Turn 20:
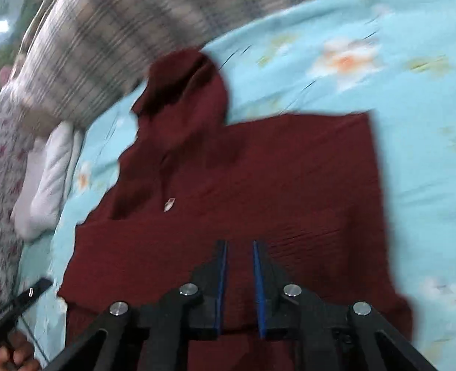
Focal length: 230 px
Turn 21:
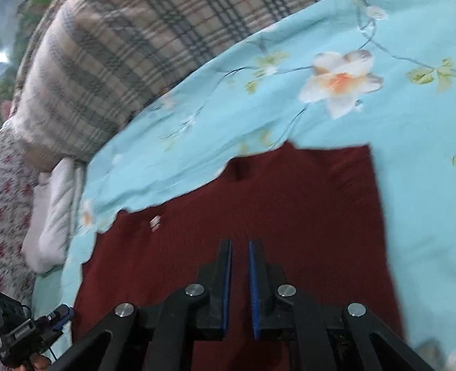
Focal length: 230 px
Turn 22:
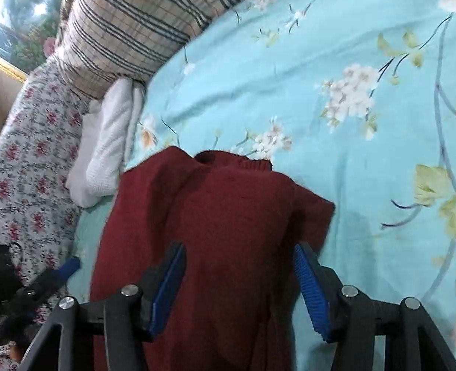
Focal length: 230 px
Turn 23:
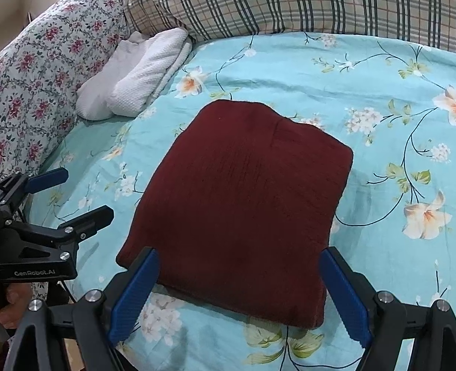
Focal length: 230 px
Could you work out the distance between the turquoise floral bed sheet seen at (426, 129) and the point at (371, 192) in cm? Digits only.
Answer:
16.0
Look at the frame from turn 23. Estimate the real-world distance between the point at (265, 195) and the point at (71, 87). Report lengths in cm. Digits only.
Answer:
68.2
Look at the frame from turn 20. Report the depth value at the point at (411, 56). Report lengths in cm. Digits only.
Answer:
17.2
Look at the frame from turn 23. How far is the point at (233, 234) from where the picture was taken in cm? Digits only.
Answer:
21.1
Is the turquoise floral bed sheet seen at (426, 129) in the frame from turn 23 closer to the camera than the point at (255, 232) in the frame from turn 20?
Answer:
no
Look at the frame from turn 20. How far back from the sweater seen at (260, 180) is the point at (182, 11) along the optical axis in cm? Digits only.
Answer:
11.8
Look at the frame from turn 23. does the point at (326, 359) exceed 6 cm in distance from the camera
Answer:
yes
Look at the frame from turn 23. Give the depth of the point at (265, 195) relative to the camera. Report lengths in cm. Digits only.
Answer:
22.1
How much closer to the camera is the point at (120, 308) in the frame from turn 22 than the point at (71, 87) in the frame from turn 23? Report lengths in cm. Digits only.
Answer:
46.5
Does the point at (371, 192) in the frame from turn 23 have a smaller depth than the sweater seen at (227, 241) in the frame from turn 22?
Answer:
no
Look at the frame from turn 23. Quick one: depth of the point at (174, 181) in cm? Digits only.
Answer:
25.4
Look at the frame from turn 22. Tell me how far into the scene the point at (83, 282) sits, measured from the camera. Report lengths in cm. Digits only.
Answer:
48.0
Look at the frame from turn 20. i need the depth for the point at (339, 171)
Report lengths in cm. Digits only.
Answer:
16.5
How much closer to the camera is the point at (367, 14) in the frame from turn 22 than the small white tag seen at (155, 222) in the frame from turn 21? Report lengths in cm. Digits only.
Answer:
12.0
